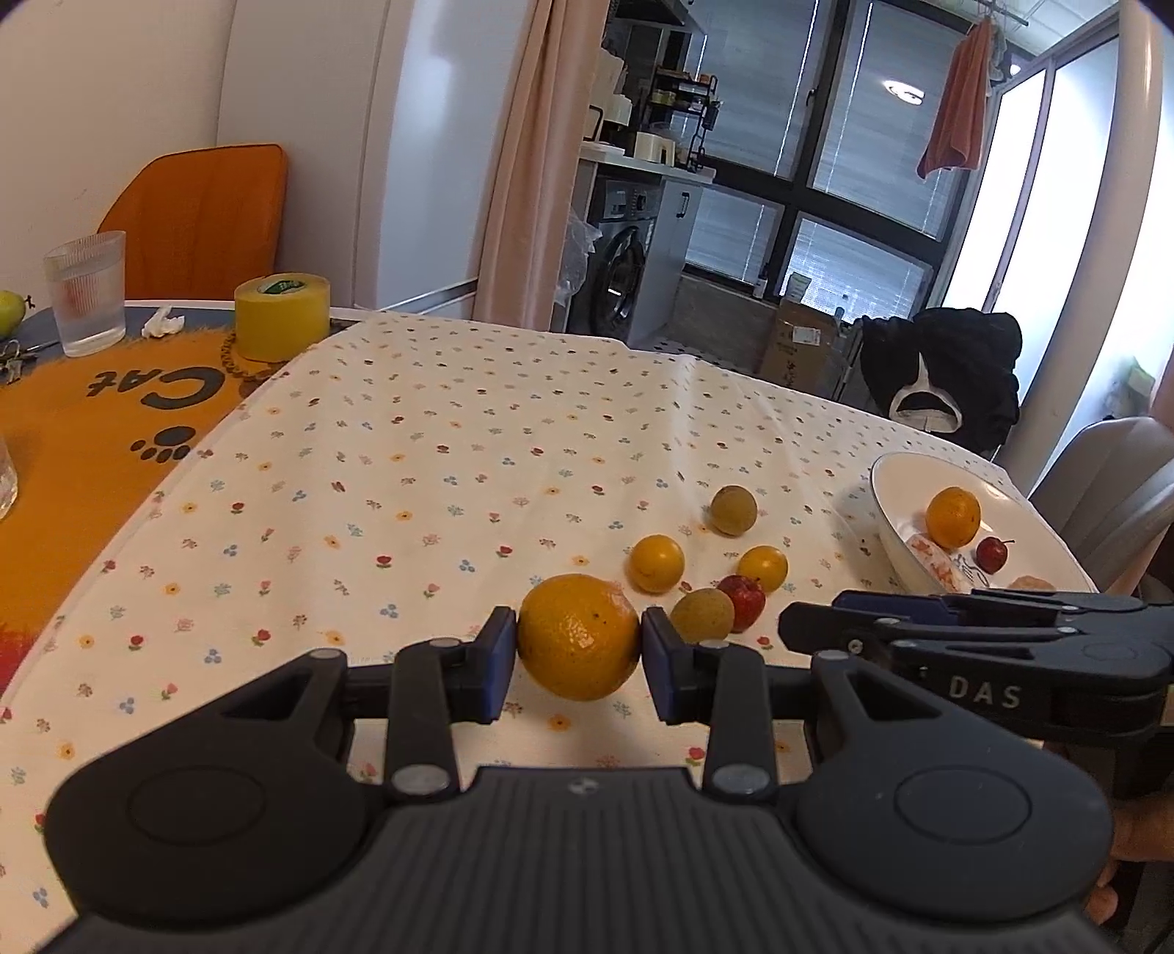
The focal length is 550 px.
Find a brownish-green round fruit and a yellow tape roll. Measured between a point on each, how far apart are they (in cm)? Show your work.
Brownish-green round fruit: at (731, 508), depth ≈ 28.2 cm
Yellow tape roll: at (283, 312), depth ≈ 34.2 cm
Offset across the image ≈ 32.8 cm
Depth offset = 34.2 − 28.2 = 6.0 cm
Straight-line distance = √(offset across the image² + depth offset²) = √(32.8² + 6.0²) = 33.3 cm
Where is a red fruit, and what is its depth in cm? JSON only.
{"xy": [748, 597], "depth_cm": 22.6}
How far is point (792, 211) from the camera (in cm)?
230.5
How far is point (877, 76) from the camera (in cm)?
176.0
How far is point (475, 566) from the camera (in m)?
0.232
